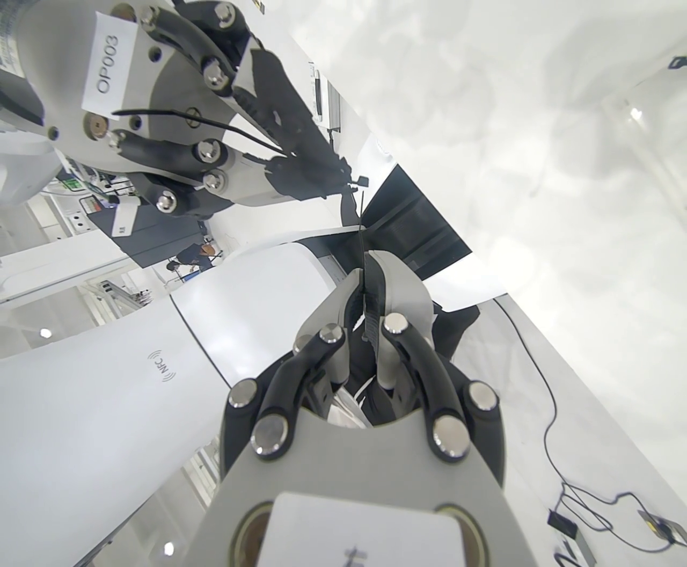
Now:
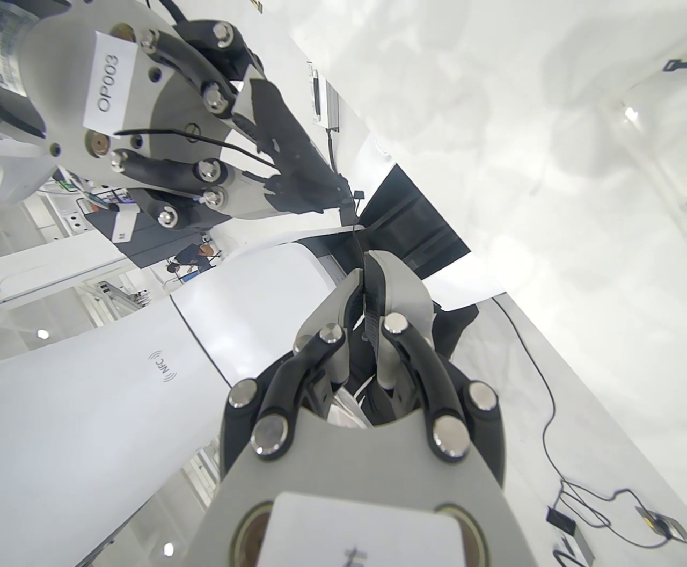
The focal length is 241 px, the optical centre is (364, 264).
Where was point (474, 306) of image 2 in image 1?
[475, 307]
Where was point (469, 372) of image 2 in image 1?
[470, 373]
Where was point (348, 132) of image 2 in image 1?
[349, 133]
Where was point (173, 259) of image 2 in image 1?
[174, 258]
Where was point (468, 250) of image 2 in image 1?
[469, 251]
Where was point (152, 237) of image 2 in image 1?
[154, 236]
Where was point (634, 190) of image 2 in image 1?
[637, 190]
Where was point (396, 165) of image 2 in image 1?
[397, 165]
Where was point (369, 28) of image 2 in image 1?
[370, 27]
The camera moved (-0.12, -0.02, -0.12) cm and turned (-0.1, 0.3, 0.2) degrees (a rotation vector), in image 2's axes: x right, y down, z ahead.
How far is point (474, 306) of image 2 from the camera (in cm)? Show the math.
In image 1: (475, 307)
Lens distortion: small
With the camera's turn undone = (475, 307) rotated by (0.1, -0.3, -0.2) degrees = (474, 306)
Disparity in x = 474 - 474 = 0 px, too small to triangulate
Depth by eye: about 91.1 cm
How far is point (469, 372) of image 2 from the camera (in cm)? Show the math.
In image 1: (470, 373)
Lens distortion: small
With the camera's turn undone = (470, 373) rotated by (0.1, -0.3, -0.2) degrees = (469, 372)
Disparity in x = 469 - 469 = 0 px, too small to triangulate
Depth by eye: about 132.1 cm
